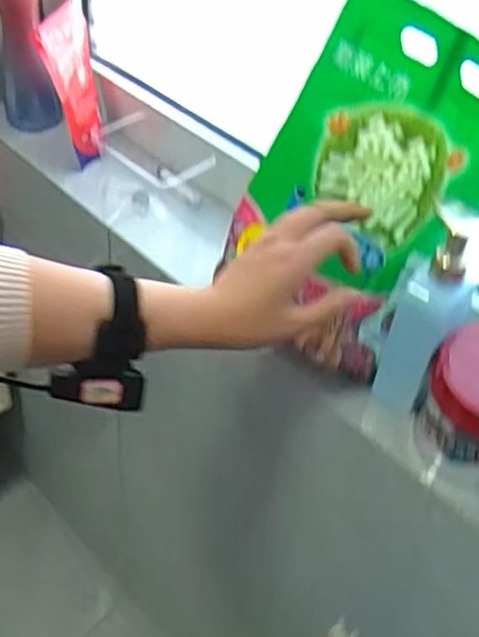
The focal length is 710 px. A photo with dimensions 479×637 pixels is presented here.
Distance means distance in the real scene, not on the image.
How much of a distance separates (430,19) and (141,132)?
0.404 metres

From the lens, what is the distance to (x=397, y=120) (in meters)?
0.570

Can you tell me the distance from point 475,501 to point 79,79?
598 mm

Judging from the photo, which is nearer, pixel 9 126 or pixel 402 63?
pixel 402 63

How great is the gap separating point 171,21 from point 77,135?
24.8 centimetres

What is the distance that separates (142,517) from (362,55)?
879 mm

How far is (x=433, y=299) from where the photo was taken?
546 mm

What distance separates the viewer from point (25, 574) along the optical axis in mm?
1333

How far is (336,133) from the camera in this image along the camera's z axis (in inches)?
22.98

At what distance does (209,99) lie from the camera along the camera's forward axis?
103.7cm

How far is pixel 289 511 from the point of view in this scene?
1013 millimetres

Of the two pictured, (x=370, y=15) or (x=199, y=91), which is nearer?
(x=370, y=15)

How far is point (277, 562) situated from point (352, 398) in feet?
1.740

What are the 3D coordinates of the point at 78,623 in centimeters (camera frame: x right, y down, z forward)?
(-29.0, 55.0, 127.6)

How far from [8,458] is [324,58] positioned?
1208 mm

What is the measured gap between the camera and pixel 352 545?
97.7 centimetres

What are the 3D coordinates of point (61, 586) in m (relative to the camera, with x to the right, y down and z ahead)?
(-0.328, 0.493, 1.305)

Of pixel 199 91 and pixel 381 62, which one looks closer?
pixel 381 62

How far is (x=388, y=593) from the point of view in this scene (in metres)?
0.977

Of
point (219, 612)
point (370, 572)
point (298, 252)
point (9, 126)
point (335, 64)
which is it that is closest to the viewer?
point (298, 252)

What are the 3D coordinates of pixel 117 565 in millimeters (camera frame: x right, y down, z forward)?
(-220, 444, 1274)

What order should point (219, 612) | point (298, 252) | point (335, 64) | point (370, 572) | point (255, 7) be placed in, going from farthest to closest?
point (219, 612)
point (370, 572)
point (255, 7)
point (335, 64)
point (298, 252)

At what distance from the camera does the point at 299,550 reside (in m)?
1.032
